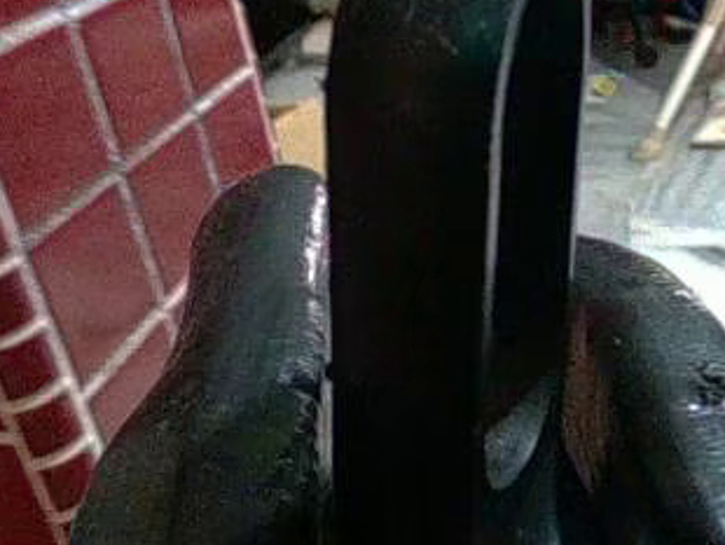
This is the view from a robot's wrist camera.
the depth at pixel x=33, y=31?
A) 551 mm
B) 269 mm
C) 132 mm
B
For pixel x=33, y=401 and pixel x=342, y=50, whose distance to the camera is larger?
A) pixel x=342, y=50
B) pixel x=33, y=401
B
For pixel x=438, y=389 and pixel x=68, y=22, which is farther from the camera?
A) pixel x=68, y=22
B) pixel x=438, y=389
A
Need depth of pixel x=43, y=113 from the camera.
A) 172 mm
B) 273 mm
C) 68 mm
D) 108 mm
B
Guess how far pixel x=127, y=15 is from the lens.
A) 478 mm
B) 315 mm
B
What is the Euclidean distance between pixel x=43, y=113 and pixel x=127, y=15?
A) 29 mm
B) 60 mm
B
